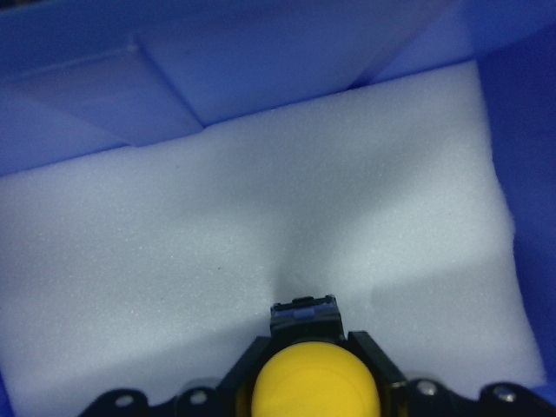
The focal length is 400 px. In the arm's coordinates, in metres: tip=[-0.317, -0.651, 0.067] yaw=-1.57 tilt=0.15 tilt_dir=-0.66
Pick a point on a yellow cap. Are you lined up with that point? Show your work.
Yellow cap: at (314, 378)
Where the gripper would land: (309, 354)
Offset right in the picture ≈ -0.005 m
Offset up in the picture ≈ 0.005 m (as if seen from straight overhead; perspective puts the point's pixel below the landing spot)
Picture right, in the arm's axes = (cos(yaw), sin(yaw)) = (cos(-1.57), sin(-1.57)) = (0.001, -1.000)
Picture up, in the arm's axes = (-sin(yaw), cos(yaw)) = (1.000, 0.001)
Move = offset right × picture right + offset up × picture up = -0.005 × (0.001, -1.000) + 0.005 × (1.000, 0.001) = (0.005, 0.005) m
New position = tip + move = (-0.317, -0.651) + (0.005, 0.005) = (-0.312, -0.646) m
Distance to move = √(0.005² + 0.005²) = 0.007 m
Lined up (within 0.02 m)? 0.007 < 0.02, so yes
